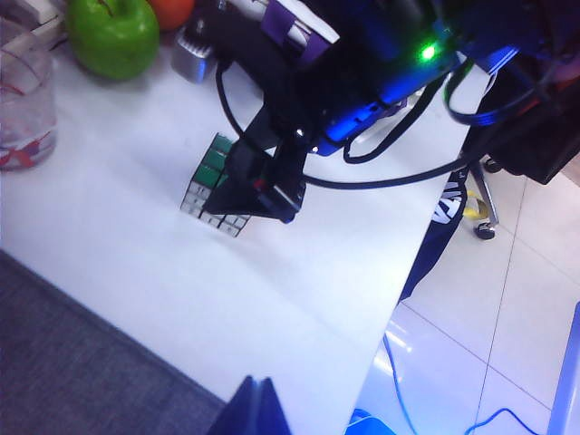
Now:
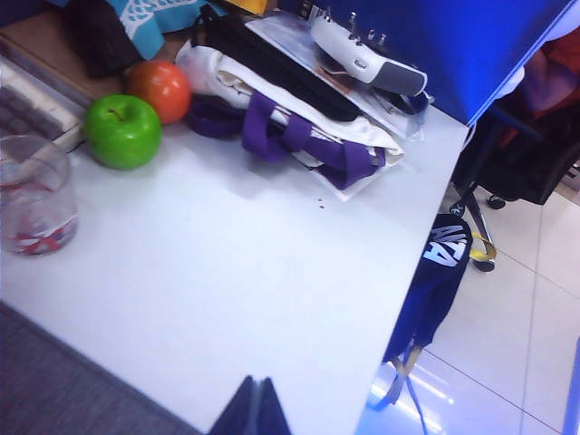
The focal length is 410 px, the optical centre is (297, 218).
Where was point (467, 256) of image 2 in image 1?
[460, 214]
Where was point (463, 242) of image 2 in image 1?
[458, 200]
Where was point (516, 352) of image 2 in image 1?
[487, 311]
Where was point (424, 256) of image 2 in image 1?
hidden
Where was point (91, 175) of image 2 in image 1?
[73, 82]
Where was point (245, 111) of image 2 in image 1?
[258, 24]
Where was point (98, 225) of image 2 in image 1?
[80, 142]
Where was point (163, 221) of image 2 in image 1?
[158, 146]
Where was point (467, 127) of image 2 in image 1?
[488, 75]
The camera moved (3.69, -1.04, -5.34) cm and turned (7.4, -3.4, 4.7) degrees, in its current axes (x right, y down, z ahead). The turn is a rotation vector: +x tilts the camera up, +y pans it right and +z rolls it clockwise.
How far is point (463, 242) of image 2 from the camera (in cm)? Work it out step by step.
Match in image 1: (458, 200)
Lens distortion: small
With the camera's turn undone = (458, 200) rotated by (-7.4, 3.4, -4.7) degrees = (487, 239)
Disparity in x = 487 - 463 = 24 px
Pixels from centre = 487 - 297 = 190 px
Depth = (focal length * move right - pixels from centre * move ahead) / disparity = (410 * 3.69 - 190 * (-5.34)) / 24 = (1512.9 - (-1014.6)) / 24 = 2527.5 / 24 = 105.3 cm
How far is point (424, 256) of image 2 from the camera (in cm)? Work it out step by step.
Match in image 1: hidden, so can't triangulate
Depth by eye ≈ 100.7 cm
